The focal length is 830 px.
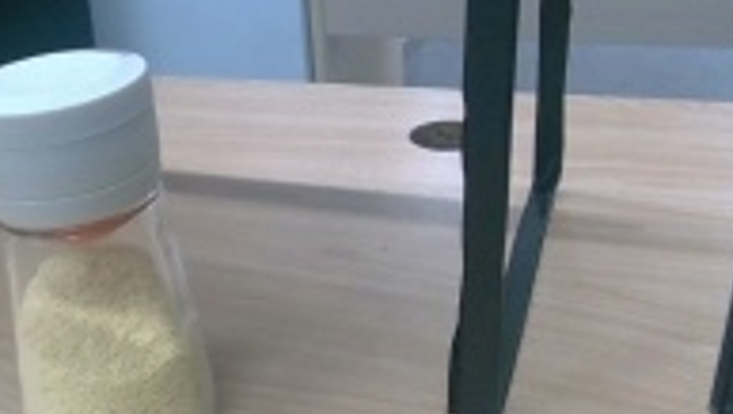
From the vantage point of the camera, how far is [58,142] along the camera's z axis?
0.767 feet

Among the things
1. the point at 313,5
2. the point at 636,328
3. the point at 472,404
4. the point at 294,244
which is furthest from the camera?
the point at 313,5

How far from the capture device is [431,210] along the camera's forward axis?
543 millimetres

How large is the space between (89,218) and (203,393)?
0.101m

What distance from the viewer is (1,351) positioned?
40.0 centimetres

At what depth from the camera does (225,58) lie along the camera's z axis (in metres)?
2.118

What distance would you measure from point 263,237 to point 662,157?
293mm

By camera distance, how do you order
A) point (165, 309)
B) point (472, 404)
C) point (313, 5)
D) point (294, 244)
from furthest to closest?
1. point (313, 5)
2. point (294, 244)
3. point (472, 404)
4. point (165, 309)

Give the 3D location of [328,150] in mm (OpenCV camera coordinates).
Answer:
(-31, -44, 645)

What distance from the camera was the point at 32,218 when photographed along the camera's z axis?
0.246 meters

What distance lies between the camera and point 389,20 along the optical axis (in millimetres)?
1955

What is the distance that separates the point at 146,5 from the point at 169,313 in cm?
199.4

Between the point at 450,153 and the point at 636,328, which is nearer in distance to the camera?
the point at 636,328

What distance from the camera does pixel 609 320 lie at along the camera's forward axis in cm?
42.7

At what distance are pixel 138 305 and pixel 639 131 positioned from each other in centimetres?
48.8

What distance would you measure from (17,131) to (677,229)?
0.403 metres

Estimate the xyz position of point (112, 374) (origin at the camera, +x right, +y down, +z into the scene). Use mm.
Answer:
(-88, 58, 278)

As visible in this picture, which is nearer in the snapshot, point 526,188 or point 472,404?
point 472,404

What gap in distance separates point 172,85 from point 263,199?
0.302m

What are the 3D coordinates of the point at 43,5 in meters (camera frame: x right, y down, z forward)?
(-0.808, -0.505, 1.976)

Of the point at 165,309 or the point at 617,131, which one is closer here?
the point at 165,309

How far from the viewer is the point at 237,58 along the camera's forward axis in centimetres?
210.7

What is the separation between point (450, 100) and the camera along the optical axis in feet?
2.432
